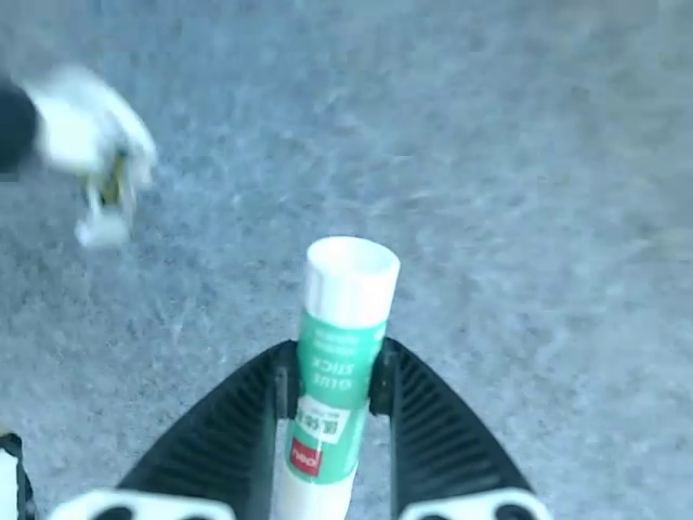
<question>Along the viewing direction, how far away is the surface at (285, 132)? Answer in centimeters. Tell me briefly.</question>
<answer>The depth of the surface at (285, 132) is 19.5 centimeters.</answer>
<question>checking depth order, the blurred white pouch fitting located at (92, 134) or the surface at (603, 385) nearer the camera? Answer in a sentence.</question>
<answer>The nearer to the camera, of the blurred white pouch fitting located at (92, 134) and the surface at (603, 385), is the blurred white pouch fitting located at (92, 134).</answer>
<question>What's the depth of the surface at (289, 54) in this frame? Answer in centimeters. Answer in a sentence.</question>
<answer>From where the picture was taken, the surface at (289, 54) is about 18.6 centimeters away.</answer>
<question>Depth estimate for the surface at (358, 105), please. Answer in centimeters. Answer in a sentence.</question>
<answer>In camera coordinates, the surface at (358, 105) has a depth of 19.1 centimeters.</answer>
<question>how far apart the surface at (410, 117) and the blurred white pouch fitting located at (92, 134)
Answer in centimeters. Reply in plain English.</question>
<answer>Straight-line distance, the surface at (410, 117) to the blurred white pouch fitting located at (92, 134): 11.1 centimeters.</answer>
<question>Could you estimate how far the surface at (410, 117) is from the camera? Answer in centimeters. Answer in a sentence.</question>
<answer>In this image, the depth of the surface at (410, 117) is roughly 19.2 centimeters.</answer>
